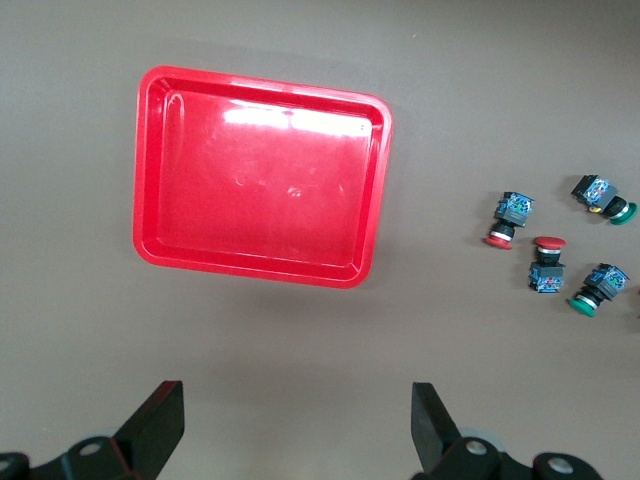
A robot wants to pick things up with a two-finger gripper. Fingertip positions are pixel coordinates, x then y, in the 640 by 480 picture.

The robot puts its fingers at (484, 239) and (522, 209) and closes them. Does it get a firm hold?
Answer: No

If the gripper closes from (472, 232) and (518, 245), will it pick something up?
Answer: Yes

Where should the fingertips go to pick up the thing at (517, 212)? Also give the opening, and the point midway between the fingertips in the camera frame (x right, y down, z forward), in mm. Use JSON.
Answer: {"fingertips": [[481, 219], [525, 229]], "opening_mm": 68, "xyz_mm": [260, -29, 556]}

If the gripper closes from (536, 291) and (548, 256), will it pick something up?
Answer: No

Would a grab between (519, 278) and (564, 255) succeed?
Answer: Yes

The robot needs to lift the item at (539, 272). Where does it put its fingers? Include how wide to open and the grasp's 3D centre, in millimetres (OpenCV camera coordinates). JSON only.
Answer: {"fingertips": [[525, 263], [563, 262]], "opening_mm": 58, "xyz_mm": [327, 28, 568]}

